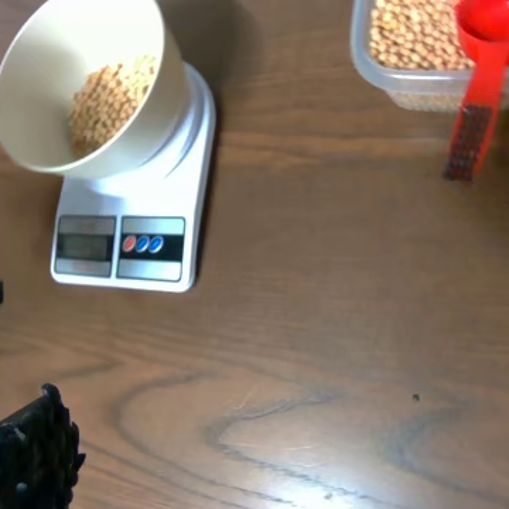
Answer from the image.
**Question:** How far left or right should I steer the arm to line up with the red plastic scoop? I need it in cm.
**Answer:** 14.3 centimeters right.

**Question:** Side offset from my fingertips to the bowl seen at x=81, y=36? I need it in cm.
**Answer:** 18.3 centimeters left.

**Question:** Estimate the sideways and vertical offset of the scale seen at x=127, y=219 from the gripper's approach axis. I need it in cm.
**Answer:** 13.8 centimeters left, 7.1 centimeters down.

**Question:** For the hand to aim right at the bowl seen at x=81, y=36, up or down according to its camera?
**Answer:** Up.

